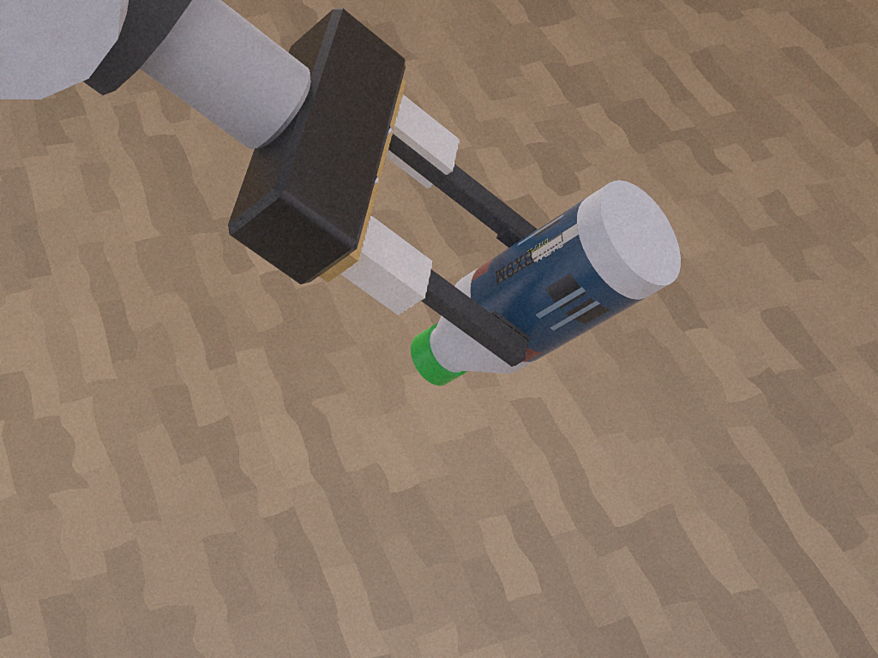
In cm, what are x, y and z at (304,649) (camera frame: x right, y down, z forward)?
(-17.5, 41.9, 196.5)

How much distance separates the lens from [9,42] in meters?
0.589

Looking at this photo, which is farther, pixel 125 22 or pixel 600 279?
pixel 600 279

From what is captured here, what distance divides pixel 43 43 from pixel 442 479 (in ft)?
5.336

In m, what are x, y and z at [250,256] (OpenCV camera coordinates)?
(-0.317, -0.122, 2.531)

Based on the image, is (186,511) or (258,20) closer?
(186,511)

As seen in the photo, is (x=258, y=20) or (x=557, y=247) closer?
(x=557, y=247)

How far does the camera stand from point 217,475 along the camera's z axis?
85.84 inches

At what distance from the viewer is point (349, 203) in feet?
2.119

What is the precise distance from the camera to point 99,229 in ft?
8.479

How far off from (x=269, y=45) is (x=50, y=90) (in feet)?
0.325

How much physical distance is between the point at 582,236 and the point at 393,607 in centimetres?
139.7

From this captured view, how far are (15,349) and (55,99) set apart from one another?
68.1 cm

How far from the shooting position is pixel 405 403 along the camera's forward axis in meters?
2.282

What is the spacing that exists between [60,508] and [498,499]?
0.624 meters

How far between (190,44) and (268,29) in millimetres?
2467

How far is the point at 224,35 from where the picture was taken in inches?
25.01

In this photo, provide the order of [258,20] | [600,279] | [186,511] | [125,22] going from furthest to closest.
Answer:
1. [258,20]
2. [186,511]
3. [600,279]
4. [125,22]

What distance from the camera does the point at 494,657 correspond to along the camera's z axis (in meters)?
1.954

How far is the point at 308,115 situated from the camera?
65.2 centimetres

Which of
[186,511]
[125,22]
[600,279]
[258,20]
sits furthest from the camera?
[258,20]

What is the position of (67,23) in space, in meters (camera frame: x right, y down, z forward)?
(-0.144, -0.118, 0.582)

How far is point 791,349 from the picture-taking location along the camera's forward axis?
2.363 meters
